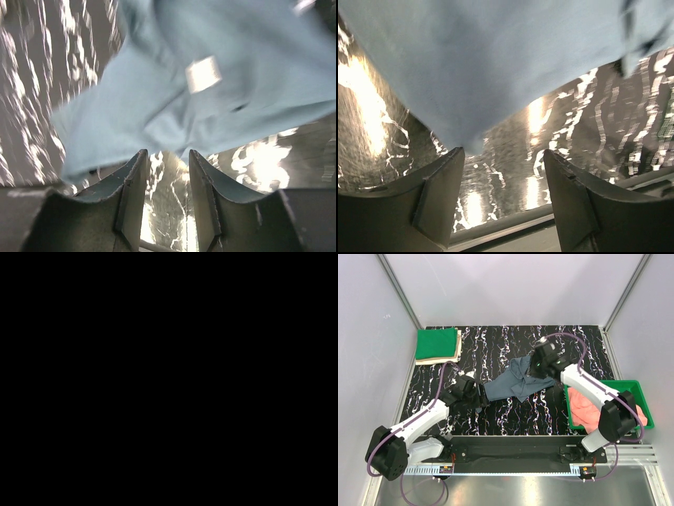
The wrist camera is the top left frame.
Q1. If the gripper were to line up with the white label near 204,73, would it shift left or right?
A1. right

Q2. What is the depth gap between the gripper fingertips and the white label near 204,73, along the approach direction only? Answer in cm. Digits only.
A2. 13.5

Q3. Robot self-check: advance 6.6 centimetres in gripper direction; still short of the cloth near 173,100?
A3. yes

